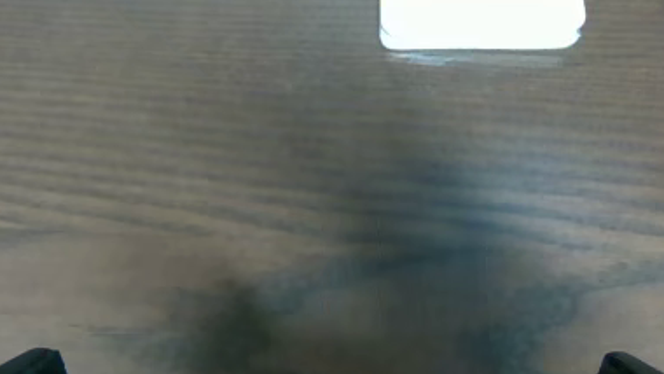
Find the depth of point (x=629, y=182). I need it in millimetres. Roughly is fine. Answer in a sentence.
Point (x=629, y=182) sits 205 millimetres from the camera.
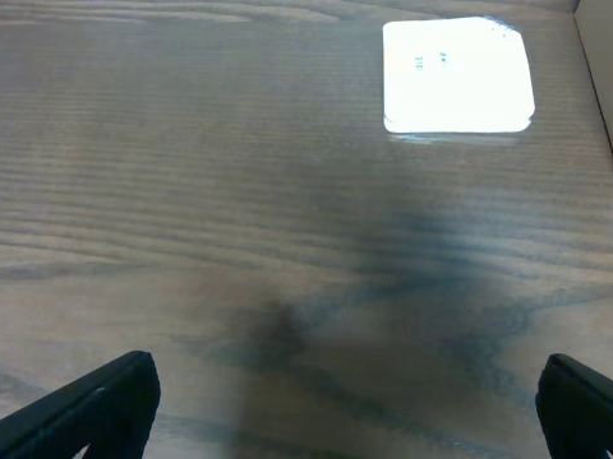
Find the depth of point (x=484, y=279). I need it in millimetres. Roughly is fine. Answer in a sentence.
Point (x=484, y=279) sits 187 millimetres from the camera.
